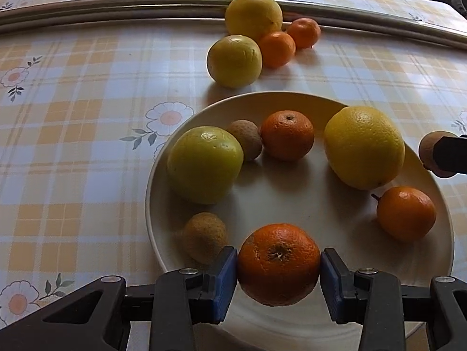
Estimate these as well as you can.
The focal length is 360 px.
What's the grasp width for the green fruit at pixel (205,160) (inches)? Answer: roughly 1.6 inches
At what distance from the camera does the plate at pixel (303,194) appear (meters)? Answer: Looks like 0.243 meters.
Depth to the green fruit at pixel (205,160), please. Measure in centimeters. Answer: Its depth is about 19.7 centimeters.
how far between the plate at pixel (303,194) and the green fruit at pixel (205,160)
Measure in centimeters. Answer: roughly 7.7 centimeters
